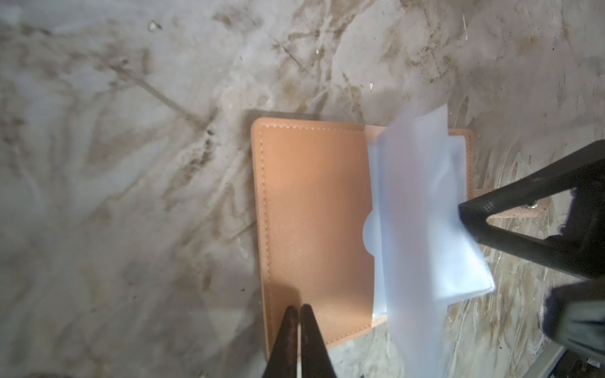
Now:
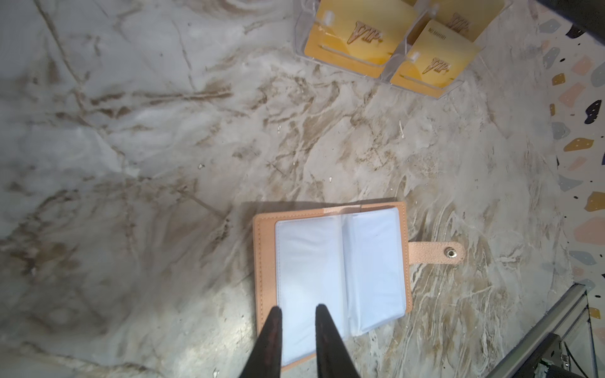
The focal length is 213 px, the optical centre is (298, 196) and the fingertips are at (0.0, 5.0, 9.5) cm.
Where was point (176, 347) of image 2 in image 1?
[130, 343]
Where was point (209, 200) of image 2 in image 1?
[174, 92]
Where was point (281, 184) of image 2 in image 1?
[298, 83]
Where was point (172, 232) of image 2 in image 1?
[105, 144]
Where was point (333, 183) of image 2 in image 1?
[375, 92]
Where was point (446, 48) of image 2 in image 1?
out of view
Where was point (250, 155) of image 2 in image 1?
[246, 23]
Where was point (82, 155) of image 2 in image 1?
out of view
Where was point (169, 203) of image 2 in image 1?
[95, 87]
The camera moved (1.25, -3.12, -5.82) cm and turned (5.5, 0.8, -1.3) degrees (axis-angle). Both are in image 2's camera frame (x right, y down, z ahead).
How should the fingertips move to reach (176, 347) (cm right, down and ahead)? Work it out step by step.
Same point in image 1: (130, 343)
Lens distortion: small
Without the rotation = (130, 343) rotated by (-5.5, -0.8, 1.3) degrees = (108, 373)
Disparity in x = 108 - 176 = -68 px
Pixels from centre = 108 - 298 = -190 px
Depth = (focal length × move right - pixels from centre × move ahead) / disparity = (213 × 1.25 - (-190) × (-5.82)) / (-68) = (266.25 - 1105.8) / (-68) = -839.55 / (-68) = 12.3 cm
Right of the camera ≈ -7.0 cm
Down from the camera ≈ 8.2 cm
Offset = (right, down, depth) - fingertips = (-7.0, 8.2, 12.3) - (0.0, 5.0, 9.5) = (-7.0, 3.2, 2.8) cm
Between the fingers? no
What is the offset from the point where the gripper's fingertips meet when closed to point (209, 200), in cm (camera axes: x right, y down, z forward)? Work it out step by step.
Same point in image 1: (174, 92)
Lens distortion: small
Without the rotation = (174, 92) rotated by (-5.5, -0.8, 1.3) degrees = (177, 113)
Disparity in y = 113 - 200 = -87 px
Pixels from centre = 113 - 196 = -83 px
Depth = (focal length × move down - pixels from centre × move ahead) / disparity = (213 × (-3.12) - (-83) × (-5.82)) / (-87) = (-664.56 - 483.06) / (-87) = -1147.62 / (-87) = 13.2 cm
Right of the camera = (x - centre x) × depth / focal length = (209 - 298) × 13.2 / 213 = -5.5 cm
Down from the camera = (y - centre y) × depth / focal length = (200 - 196) × 13.2 / 213 = 0.2 cm
Offset = (right, down, depth) - fingertips = (-5.5, 0.2, 13.2) - (0.0, 5.0, 9.5) = (-5.5, -4.8, 3.7) cm
Between the fingers? no
